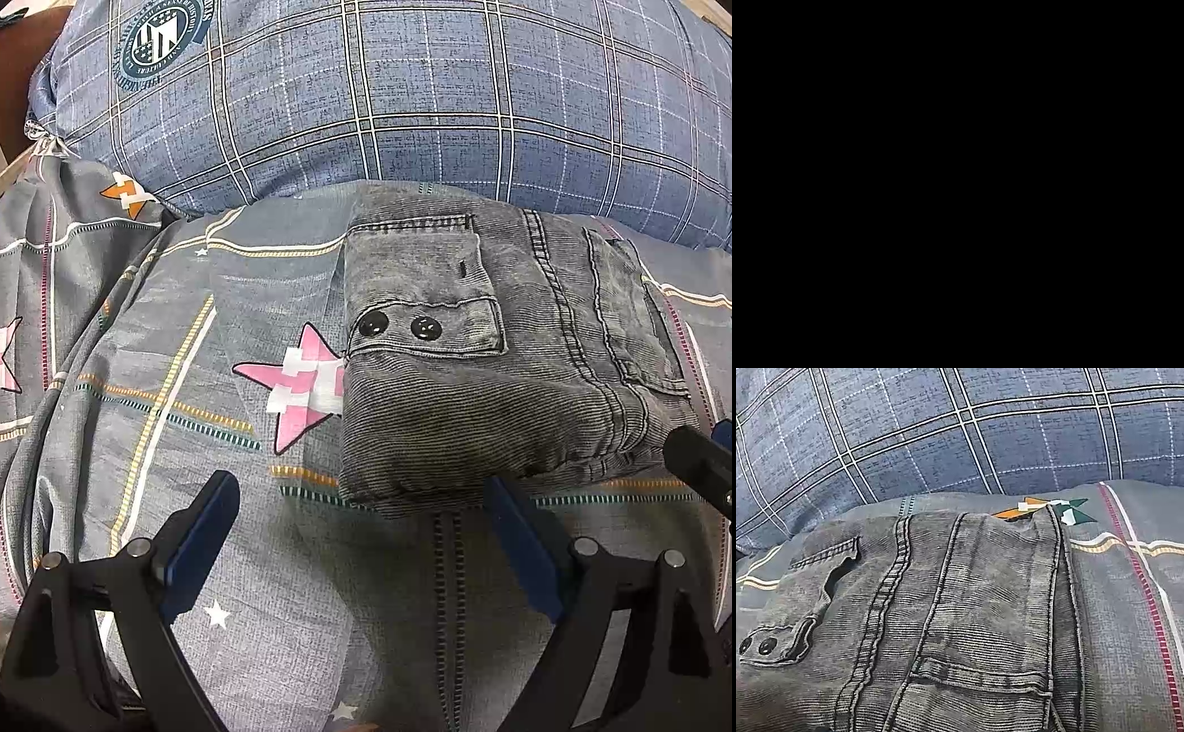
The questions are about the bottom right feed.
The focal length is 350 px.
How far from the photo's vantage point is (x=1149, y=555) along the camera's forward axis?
0.25 m

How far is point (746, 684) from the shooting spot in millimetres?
166

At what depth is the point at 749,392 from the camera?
410 millimetres

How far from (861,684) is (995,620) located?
0.08 m

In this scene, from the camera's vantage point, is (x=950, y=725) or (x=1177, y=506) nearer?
(x=950, y=725)

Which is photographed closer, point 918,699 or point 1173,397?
point 918,699

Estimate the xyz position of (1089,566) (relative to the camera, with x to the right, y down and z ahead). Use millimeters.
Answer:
(100, 8, 254)

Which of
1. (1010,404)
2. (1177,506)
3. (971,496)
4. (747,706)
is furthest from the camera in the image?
(971,496)

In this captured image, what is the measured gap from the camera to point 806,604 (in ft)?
0.76

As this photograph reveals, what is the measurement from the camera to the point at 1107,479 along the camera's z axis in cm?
40.7

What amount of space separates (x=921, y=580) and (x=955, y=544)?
32 millimetres

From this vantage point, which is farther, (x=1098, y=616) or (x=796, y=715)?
(x=1098, y=616)

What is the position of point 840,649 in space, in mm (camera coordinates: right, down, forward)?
(-67, 54, 180)

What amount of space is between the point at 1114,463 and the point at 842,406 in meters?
0.34

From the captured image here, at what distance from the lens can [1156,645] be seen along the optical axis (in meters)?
0.19

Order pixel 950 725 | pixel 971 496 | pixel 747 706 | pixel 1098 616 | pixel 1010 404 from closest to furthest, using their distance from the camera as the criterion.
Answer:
1. pixel 950 725
2. pixel 747 706
3. pixel 1098 616
4. pixel 1010 404
5. pixel 971 496

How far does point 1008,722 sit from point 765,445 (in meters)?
0.49

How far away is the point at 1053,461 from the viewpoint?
1.335ft

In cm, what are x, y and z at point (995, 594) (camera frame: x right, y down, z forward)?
(2.0, 2.6, 19.9)

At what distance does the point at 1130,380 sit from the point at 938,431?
24.2cm

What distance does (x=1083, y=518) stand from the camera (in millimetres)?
311

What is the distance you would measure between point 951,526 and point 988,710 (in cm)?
12.8

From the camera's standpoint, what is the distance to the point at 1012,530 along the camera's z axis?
230 millimetres
